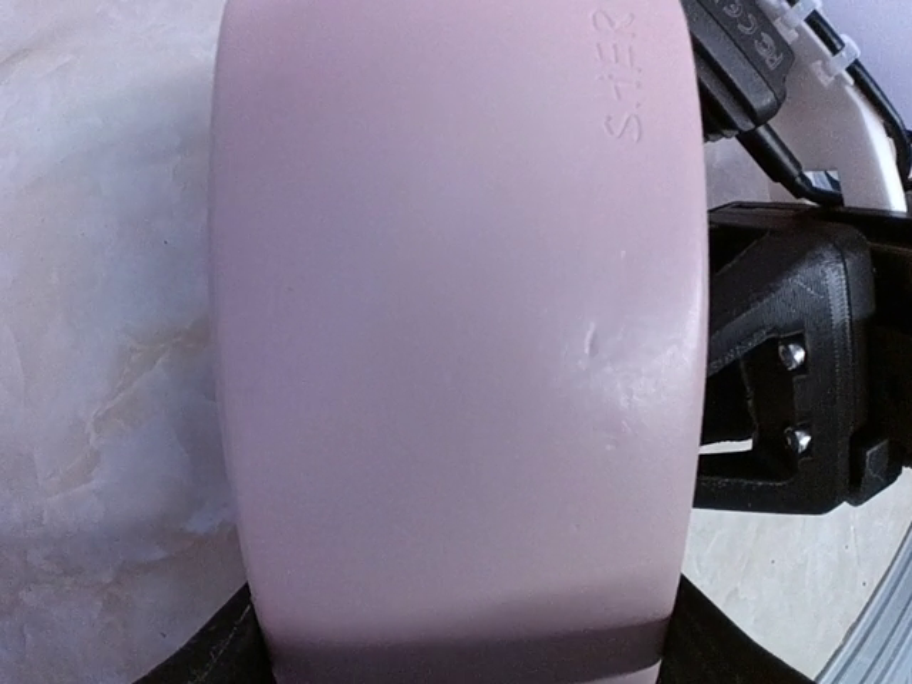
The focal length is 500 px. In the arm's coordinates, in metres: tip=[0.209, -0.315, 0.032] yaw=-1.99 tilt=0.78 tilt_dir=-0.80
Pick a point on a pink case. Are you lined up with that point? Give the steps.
Pink case: at (460, 193)
Going straight down, the gripper lands at: (463, 592)
Gap right in the image ≈ -0.018 m
Gap up in the image ≈ 0.057 m
Image right, in the arm's axes = (cos(yaw), sin(yaw)) = (cos(-1.99), sin(-1.99)) = (-0.407, -0.913)
Image up, in the arm's axes = (-sin(yaw), cos(yaw)) = (0.913, -0.407)
Move = gap right × image right + gap up × image up = -0.018 × (-0.407, -0.913) + 0.057 × (0.913, -0.407) = (0.059, -0.007) m
Goal = tip + move = (0.209, -0.315) + (0.059, -0.007) = (0.268, -0.322) m
Length of the move = √(0.059² + (-0.007)²) = 0.059 m
Lined up (within 0.02 m)? 0.059 ≥ 0.02, so no
